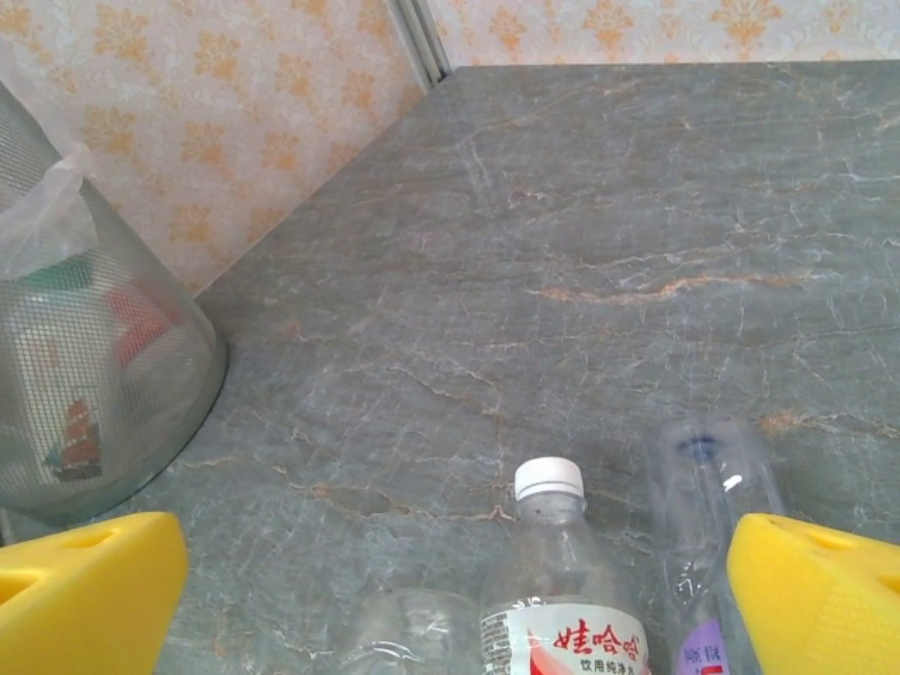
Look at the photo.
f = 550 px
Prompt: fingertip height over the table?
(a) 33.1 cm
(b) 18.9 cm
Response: (b)

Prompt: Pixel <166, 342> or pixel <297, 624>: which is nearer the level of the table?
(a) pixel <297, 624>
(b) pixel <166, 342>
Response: (a)

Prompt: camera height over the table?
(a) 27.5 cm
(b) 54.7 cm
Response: (a)

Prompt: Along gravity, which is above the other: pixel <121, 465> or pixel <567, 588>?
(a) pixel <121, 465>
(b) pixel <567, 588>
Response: (b)

